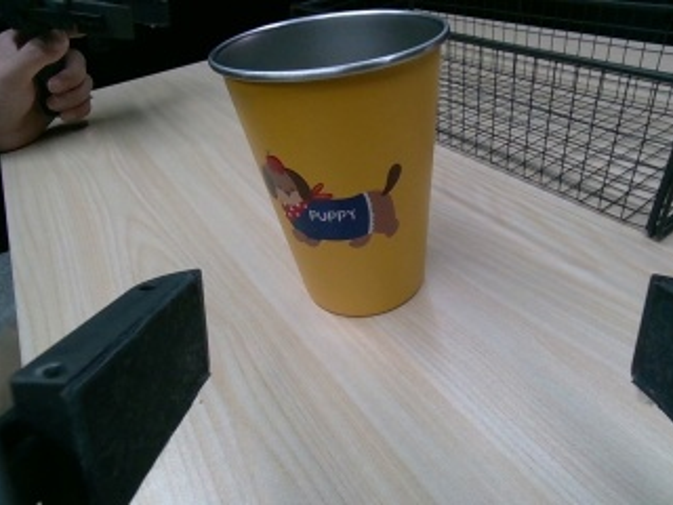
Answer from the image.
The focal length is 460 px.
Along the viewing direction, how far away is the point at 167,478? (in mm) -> 160 millimetres
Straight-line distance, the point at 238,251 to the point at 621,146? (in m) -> 0.258 metres
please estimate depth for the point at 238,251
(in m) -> 0.262 metres
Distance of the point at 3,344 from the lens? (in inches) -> 15.5 inches
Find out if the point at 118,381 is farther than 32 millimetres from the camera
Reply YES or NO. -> YES
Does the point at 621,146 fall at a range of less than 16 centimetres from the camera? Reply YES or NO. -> NO
